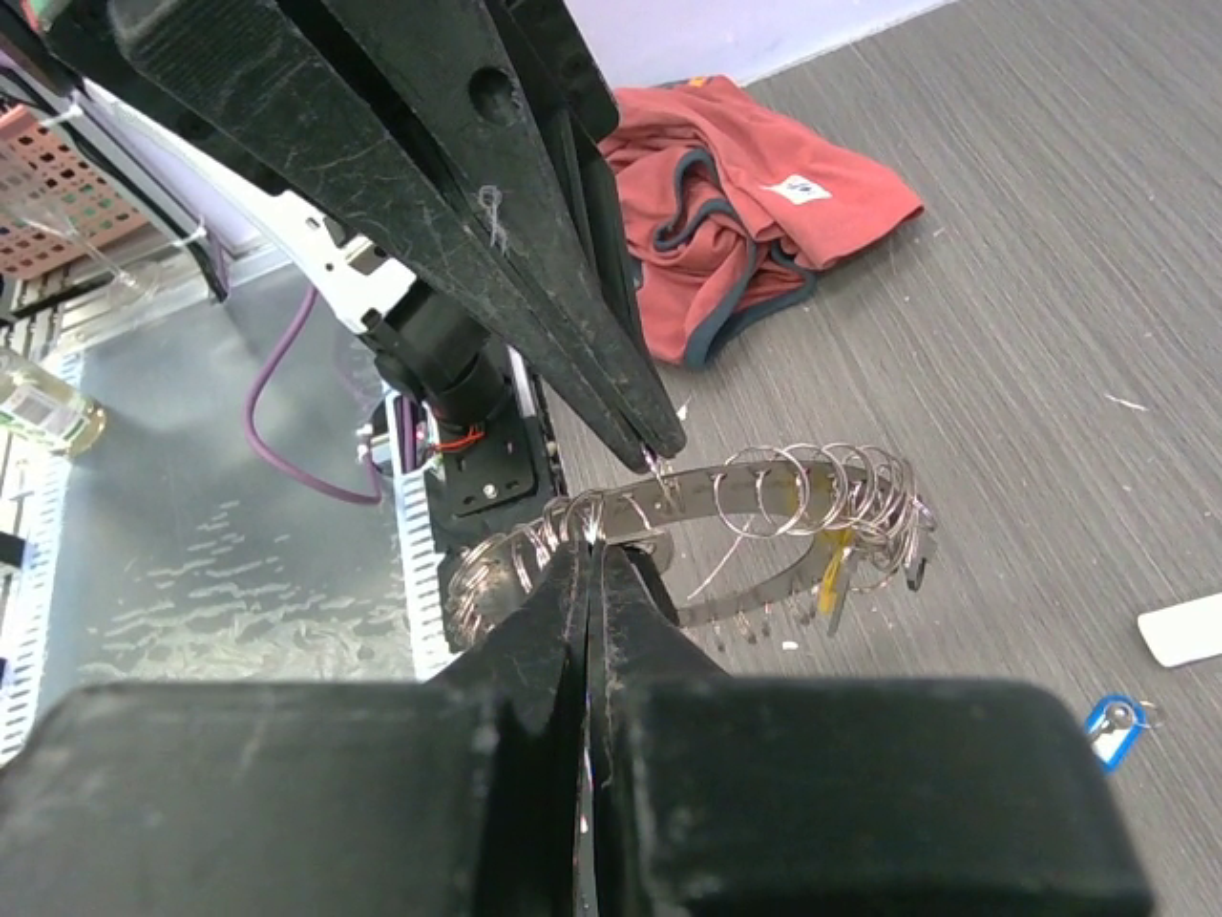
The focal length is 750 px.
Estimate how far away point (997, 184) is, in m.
0.582
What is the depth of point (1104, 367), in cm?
49.5
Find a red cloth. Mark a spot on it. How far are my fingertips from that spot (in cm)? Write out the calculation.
Where the fingertips would meet: at (589, 557), depth ≈ 14.9 cm
Red cloth: at (749, 207), depth ≈ 54.9 cm
Forward = object depth - fingertip depth = 54.9 - 14.9 = 40.0 cm
Right of the fingertips ≈ 11.1 cm
Down from the fingertips ≈ -20.8 cm
Distance = √(forward² + right² + down²) = √(40.0² + 11.1² + (-20.8)²) = 46.4 cm
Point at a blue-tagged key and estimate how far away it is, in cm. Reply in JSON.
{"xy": [1114, 725], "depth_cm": 40.5}
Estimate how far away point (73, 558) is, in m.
0.665
